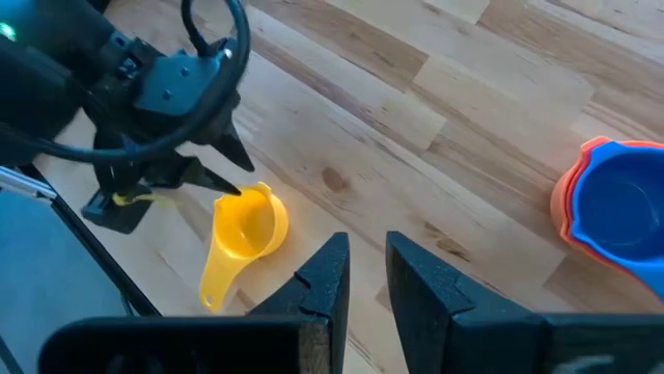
Input: which direction does the orange cup @ (566,195) need to go to line up with the gripper, right or left as seen in the picture?
Output: left
Input: Is the gripper on the left-hand side of the blue cup @ (623,212)? Write 1 for yes and 0 for no.
Output: 1
Input: If the camera-carrying gripper advances 6 cm, do the fingertips travel past the point even with the blue cup @ (623,212)? Write 1 for yes and 0 for no.
Output: 0
